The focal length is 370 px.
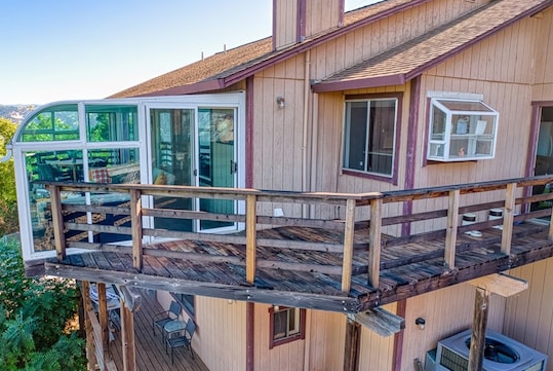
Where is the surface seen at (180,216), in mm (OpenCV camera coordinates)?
(-1012, 322, 3865)

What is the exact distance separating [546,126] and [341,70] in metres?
3.95

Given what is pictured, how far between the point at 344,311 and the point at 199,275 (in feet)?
5.07

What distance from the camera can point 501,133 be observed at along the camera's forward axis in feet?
20.3

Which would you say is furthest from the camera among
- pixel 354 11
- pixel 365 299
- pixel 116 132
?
pixel 354 11

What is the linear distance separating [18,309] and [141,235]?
15.3 feet

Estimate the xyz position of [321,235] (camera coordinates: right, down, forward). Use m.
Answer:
(0.66, 0.74, 5.55)

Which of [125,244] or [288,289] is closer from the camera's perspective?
[288,289]

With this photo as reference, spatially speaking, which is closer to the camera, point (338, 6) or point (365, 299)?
point (365, 299)

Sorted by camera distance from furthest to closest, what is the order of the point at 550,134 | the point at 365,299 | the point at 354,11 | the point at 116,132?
the point at 354,11, the point at 550,134, the point at 116,132, the point at 365,299

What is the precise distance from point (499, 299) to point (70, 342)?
779 centimetres

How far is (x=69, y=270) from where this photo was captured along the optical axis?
13.4ft

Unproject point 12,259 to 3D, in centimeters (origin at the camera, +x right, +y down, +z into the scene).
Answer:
(-499, 140, 680)

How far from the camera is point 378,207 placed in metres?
3.40

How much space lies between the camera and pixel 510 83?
6.16m

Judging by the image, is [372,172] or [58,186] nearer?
[58,186]

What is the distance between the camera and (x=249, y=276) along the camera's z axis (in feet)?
12.2

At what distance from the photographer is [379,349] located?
5556 millimetres

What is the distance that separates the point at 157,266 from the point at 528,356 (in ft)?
18.2

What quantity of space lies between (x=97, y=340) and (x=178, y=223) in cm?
274

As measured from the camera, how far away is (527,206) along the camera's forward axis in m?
6.79

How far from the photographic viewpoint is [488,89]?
5902 mm

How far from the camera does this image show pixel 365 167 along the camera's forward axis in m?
5.85
